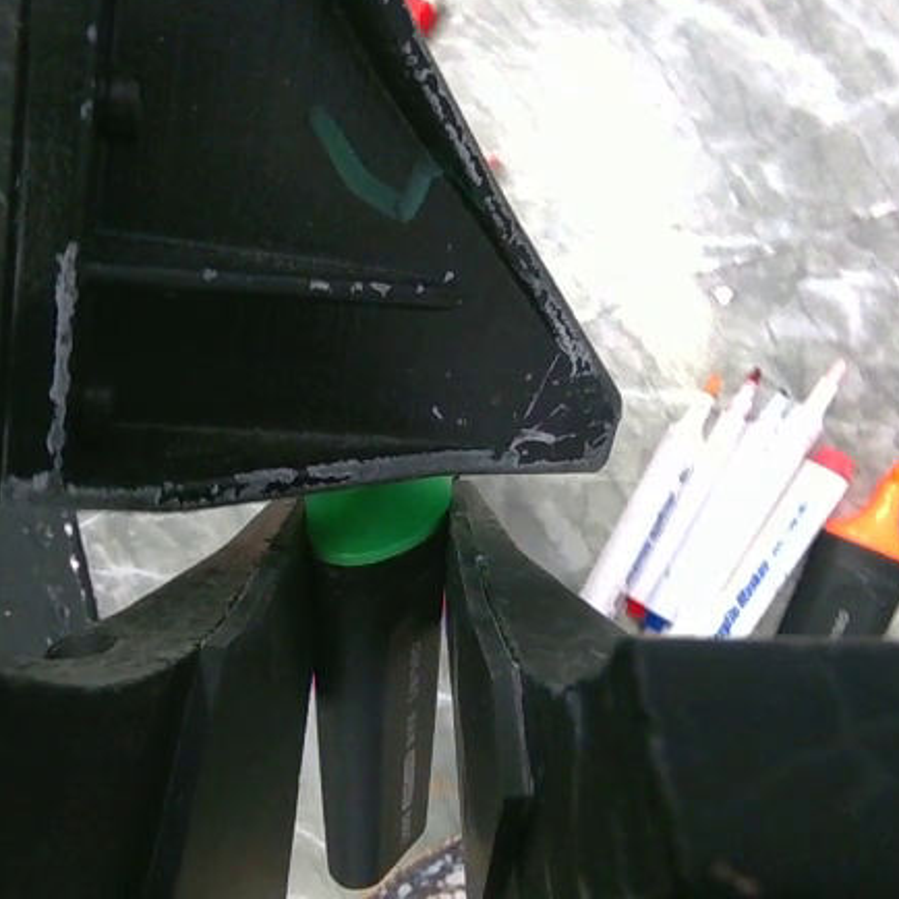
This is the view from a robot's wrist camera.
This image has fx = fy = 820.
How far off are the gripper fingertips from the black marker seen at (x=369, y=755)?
Approx. 4 centimeters.

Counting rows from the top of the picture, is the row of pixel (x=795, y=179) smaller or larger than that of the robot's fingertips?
Smaller.

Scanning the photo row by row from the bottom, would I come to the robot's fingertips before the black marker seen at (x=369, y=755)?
No.

